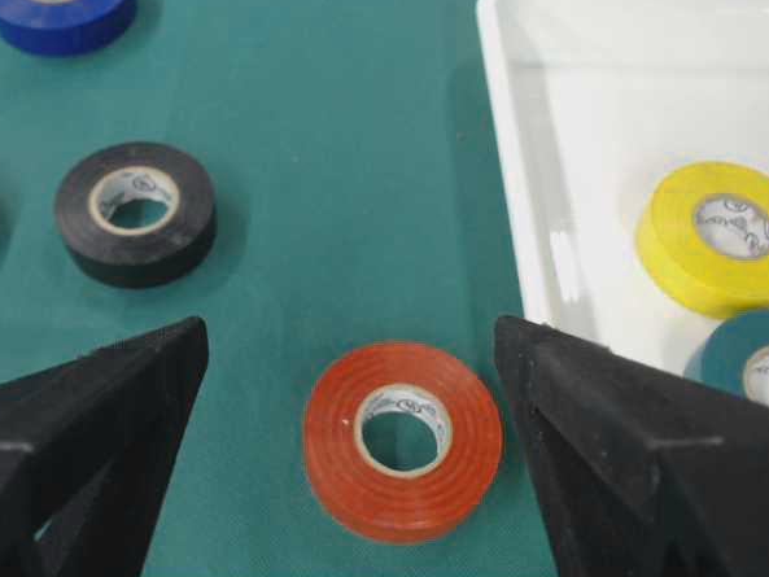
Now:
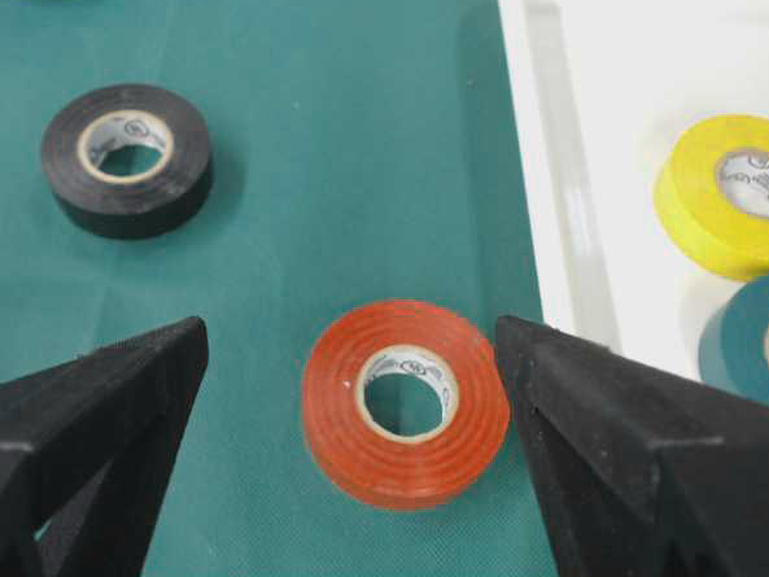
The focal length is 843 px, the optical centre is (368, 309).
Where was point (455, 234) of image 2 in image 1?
[448, 278]
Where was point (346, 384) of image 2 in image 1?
[345, 422]
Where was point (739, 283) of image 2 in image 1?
[719, 321]
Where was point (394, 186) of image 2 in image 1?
[389, 234]
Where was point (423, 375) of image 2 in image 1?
[418, 413]
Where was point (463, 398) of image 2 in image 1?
[457, 433]
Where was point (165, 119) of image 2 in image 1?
[171, 175]
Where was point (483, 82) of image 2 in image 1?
[471, 135]
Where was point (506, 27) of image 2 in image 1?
[491, 84]
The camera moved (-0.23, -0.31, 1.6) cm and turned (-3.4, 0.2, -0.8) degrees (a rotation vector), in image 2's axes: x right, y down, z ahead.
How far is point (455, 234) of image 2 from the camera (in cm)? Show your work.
In image 1: (448, 278)
Lens distortion: small
Corrected for the turn = (448, 278) rotated by (3.4, -0.2, 0.8) degrees = (446, 229)
Parallax in x = 446 - 455 = -9 px, too small to triangulate
Depth ≈ 34.6 cm
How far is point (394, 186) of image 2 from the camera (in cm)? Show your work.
In image 1: (389, 234)
Lens distortion: small
Corrected for the turn = (389, 234) rotated by (3.4, -0.2, 0.8) degrees = (388, 184)
Parallax in x = 388 - 394 = -6 px, too small to triangulate
Depth ≈ 35.6 cm
